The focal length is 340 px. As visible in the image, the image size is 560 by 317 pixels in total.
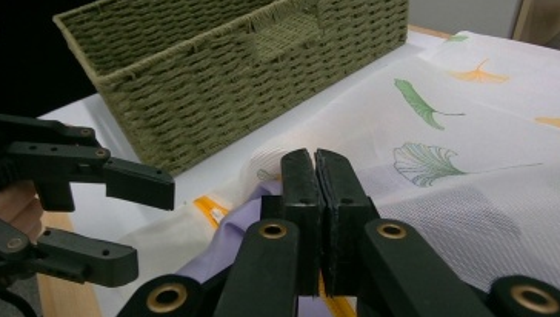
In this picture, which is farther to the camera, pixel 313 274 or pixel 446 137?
pixel 446 137

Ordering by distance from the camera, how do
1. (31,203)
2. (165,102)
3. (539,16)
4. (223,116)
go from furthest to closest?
(539,16)
(223,116)
(165,102)
(31,203)

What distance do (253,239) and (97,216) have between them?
298 mm

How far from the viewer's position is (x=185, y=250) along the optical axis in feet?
0.869

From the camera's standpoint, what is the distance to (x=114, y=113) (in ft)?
0.905

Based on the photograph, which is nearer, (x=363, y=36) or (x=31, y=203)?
(x=31, y=203)

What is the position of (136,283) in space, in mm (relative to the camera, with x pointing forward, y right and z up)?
(251, -108, -94)

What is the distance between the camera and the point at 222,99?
0.325 metres

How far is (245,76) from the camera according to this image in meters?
0.329

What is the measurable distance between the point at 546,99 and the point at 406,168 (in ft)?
0.551

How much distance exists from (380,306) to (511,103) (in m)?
0.340

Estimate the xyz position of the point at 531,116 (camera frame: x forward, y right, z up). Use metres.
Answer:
(0.303, 0.231, 0.039)

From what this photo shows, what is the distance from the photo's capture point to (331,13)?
13.92 inches

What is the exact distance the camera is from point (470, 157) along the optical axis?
27.9 cm

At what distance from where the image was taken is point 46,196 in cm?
19.7

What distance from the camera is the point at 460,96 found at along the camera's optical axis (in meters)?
0.341

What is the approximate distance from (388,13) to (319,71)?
119 millimetres
